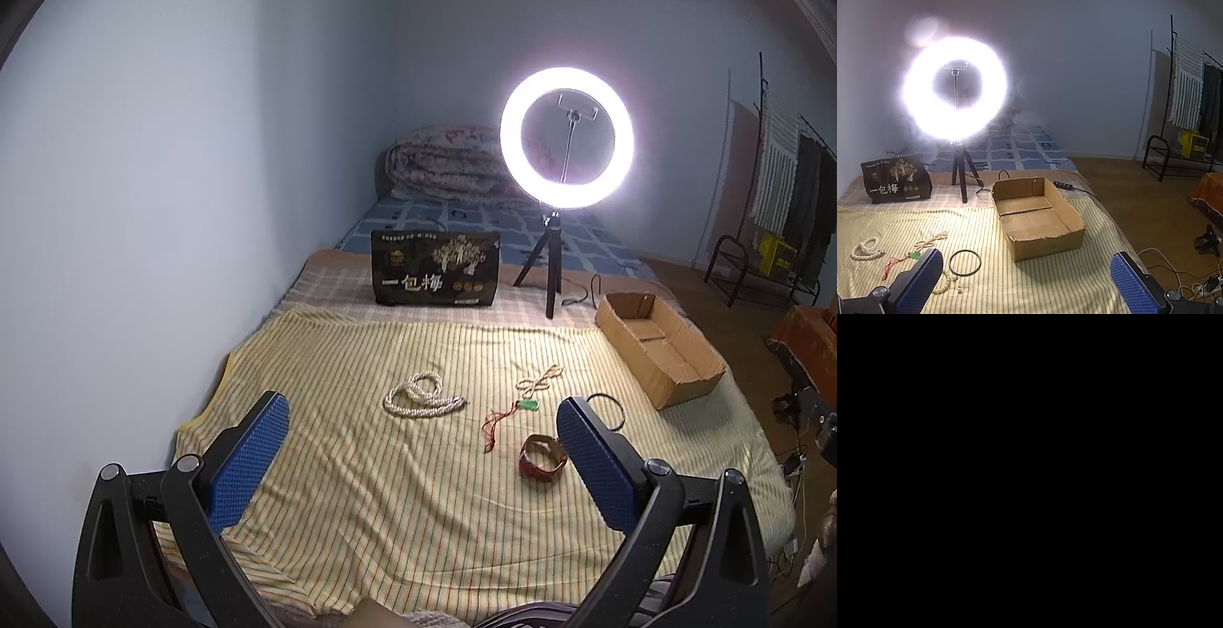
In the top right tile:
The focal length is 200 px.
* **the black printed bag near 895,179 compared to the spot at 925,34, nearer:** the black printed bag near 895,179
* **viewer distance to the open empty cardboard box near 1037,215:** 52.8 centimeters
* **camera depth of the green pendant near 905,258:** 34.4 centimeters
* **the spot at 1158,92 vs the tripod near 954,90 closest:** the tripod near 954,90
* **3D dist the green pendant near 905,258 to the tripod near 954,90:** 45.3 centimeters
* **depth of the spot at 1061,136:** 198.5 centimeters
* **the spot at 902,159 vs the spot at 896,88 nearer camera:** the spot at 902,159
